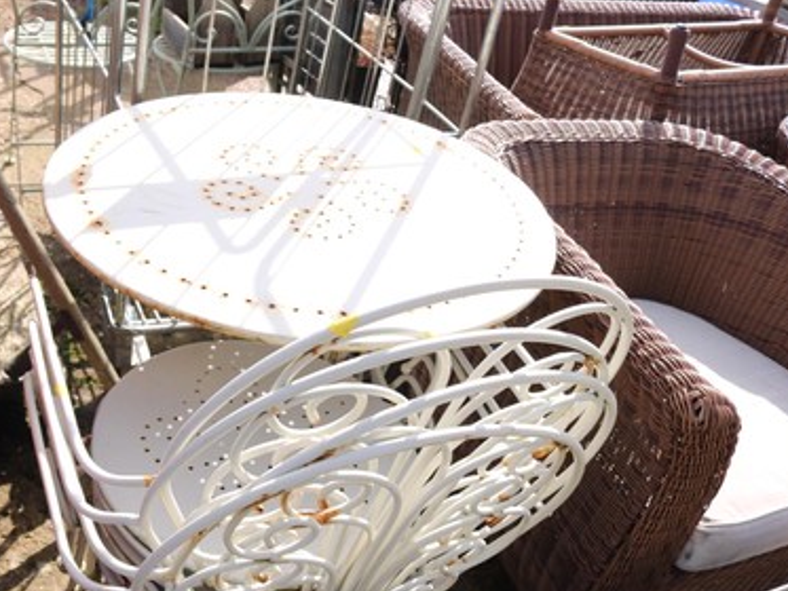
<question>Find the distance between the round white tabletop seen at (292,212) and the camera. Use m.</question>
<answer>1.941</answer>
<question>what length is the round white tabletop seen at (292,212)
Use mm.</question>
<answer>730</answer>
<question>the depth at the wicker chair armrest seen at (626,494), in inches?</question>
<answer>80.1</answer>
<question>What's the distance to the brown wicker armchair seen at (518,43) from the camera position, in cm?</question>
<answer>338.5</answer>
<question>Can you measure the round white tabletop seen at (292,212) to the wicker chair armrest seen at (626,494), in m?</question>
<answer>0.661</answer>
